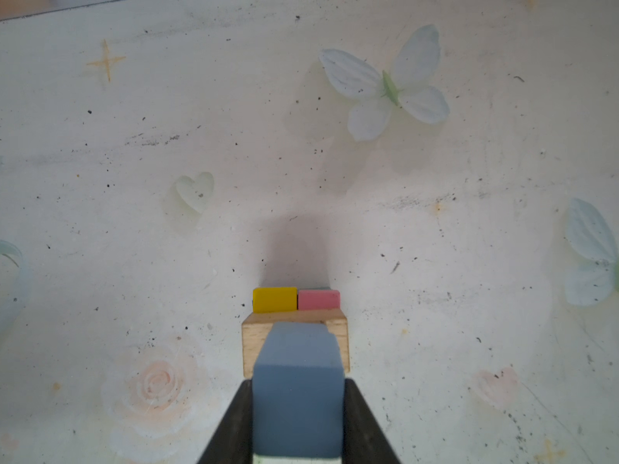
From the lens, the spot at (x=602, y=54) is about 24.4 centimetres away.
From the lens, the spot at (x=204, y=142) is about 22.7 centimetres away.
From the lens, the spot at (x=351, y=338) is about 21.7 centimetres away.
